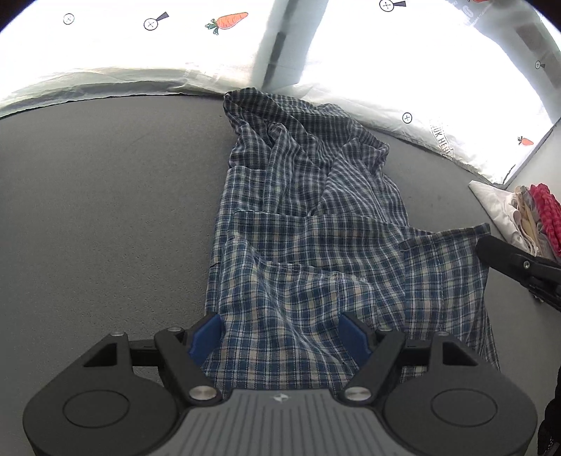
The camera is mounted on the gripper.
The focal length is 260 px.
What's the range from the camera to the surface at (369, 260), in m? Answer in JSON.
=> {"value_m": 0.219}
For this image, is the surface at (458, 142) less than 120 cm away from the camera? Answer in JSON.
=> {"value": true}
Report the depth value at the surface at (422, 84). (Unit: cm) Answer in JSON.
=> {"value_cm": 41.5}
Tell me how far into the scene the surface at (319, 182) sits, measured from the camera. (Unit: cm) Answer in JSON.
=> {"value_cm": 29.4}
